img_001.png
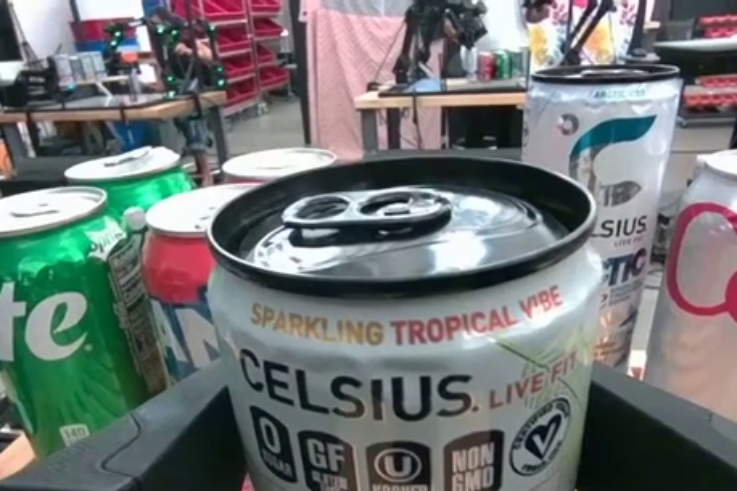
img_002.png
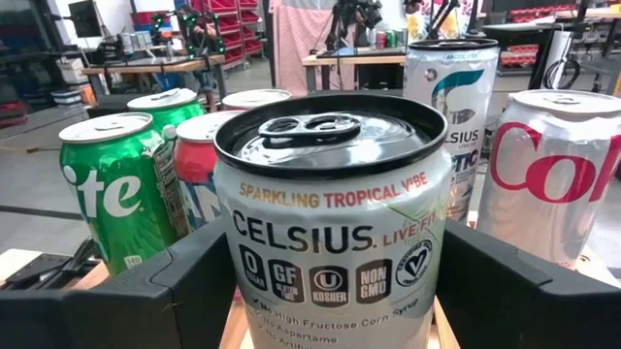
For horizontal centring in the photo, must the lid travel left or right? right
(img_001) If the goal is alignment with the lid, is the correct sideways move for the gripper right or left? left
